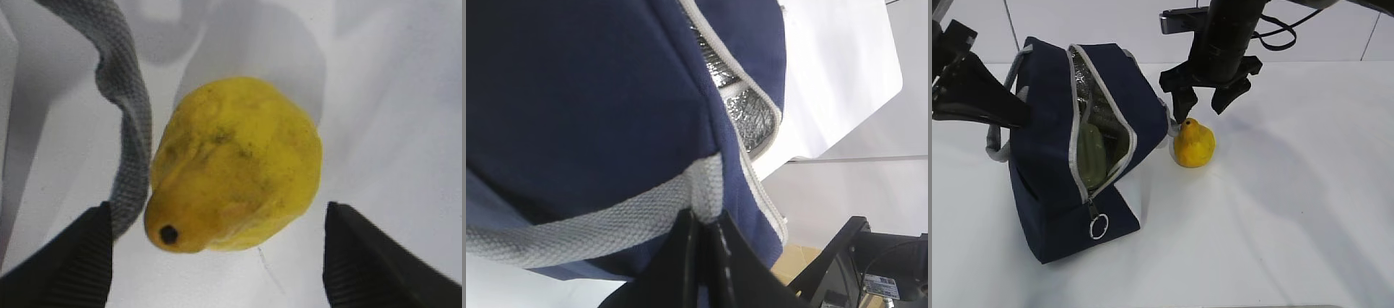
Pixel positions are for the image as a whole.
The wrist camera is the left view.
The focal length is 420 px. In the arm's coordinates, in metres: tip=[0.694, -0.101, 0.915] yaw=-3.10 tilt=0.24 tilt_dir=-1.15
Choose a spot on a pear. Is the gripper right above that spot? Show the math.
Pear: pixel (235, 169)
Where the gripper would land: (220, 203)
Error right in the picture: about 0.004 m
Error up in the picture: about 0.010 m
Picture right, in the arm's axes = (cos(yaw), sin(yaw)) = (cos(-3.10), sin(-3.10)) = (-0.999, -0.042)
Picture up, in the arm's axes = (-sin(yaw), cos(yaw)) = (0.042, -0.999)
Move = error right * picture right + error up * picture up = 0.004 * (-0.999, -0.042) + 0.010 * (0.042, -0.999) = (-0.004, -0.010) m
Target = tip + move = (0.694, -0.101) + (-0.004, -0.010) = (0.690, -0.111) m
Length of the move = sqrt((-0.004)^2 + (-0.010)^2) = 0.011 m
Lined up (within 0.02 m)? 0.011 < 0.02, so yes
